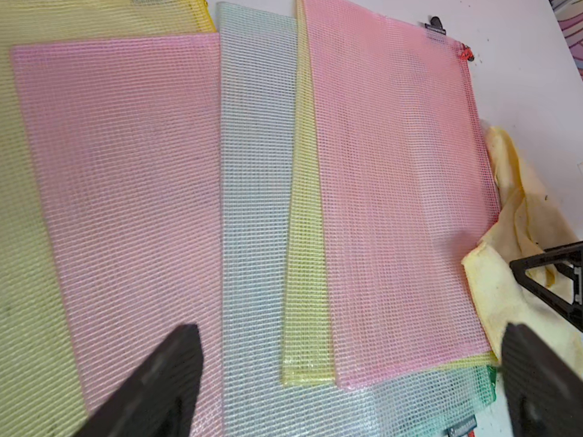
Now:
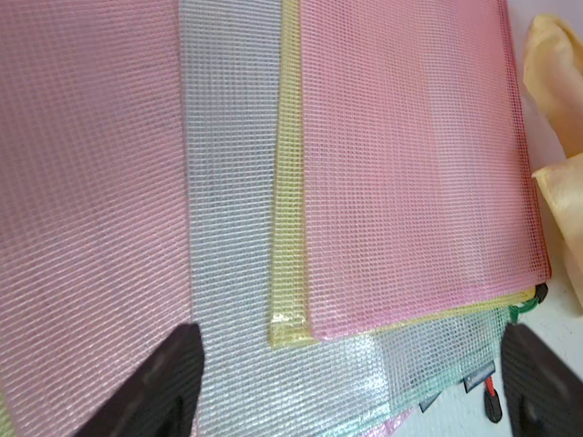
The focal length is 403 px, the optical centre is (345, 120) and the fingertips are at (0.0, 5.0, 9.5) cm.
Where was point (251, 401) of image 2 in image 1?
[266, 431]
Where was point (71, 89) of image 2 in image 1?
[145, 175]
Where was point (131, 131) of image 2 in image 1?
[184, 206]
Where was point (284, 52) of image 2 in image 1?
[296, 147]
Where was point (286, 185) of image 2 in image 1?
[297, 253]
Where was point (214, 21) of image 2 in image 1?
[245, 124]
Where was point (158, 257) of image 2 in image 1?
[199, 305]
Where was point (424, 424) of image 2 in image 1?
out of view
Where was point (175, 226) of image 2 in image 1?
[212, 281]
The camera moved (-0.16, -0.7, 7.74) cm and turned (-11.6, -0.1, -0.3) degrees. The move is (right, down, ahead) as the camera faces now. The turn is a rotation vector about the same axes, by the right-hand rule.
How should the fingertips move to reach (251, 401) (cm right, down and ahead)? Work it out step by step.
Match in image 1: (266, 431)
Lens distortion: small
With the camera's turn undone = (266, 431) rotated by (11.6, 0.1, 0.3) degrees = (275, 317)
Shift in y = 317 − 401 = -84 px
Pixels from centre = 317 − 120 = 197 px
Depth = (focal length × move down − pixels from centre × move ahead) ÷ shift = (403 × (-0.7) − 197 × 7.74) ÷ (-84) = (-282.1 − 1524.78) ÷ (-84) = -1806.88 ÷ (-84) = 21.5 cm
Right of the camera ≈ -5.0 cm
Down from the camera ≈ 14.1 cm
From the fingertips = (right, down, depth) − fingertips = (-5.0, 14.1, 21.5) − (0.0, 5.0, 9.5) = (-5.0, 9.1, 12.0) cm
If I closed now, would that point be between the fingertips? no
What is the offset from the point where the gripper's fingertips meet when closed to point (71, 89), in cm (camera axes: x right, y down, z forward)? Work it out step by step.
Match in image 1: (145, 175)
Lens distortion: small
With the camera's turn undone = (145, 175) rotated by (11.6, 0.1, 0.3) degrees = (147, 92)
Shift in x = 147 − 71 = 76 px
Pixels from centre = 147 − 345 = -198 px
Depth = (focal length × move right − pixels from centre × move ahead) ÷ shift = (403 × (-0.16) − (-198) × 7.74) ÷ 76 = (-64.48 − (-1532.52)) ÷ 76 = 1468.04 ÷ 76 = 19.3 cm
Right of the camera = (x − centre x) × depth ÷ focal length = (71 − 345) × 19.3 ÷ 403 = -13.1 cm
Down from the camera = (y − centre y) × depth ÷ focal length = (89 − 120) × 19.3 ÷ 403 = -1.5 cm
From the fingertips = (right, down, depth) − fingertips = (-13.1, -1.5, 19.3) − (0.0, 5.0, 9.5) = (-13.1, -6.5, 9.8) cm
If I closed now, would that point be between the fingertips? no
